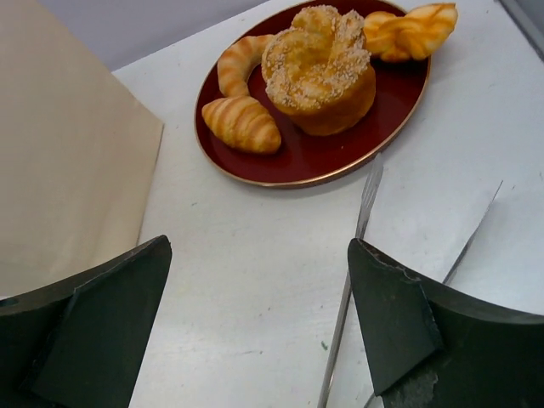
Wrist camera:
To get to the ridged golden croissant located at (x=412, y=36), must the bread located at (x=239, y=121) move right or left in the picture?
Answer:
Right
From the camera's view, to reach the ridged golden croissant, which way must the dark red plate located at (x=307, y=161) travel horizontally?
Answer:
Right
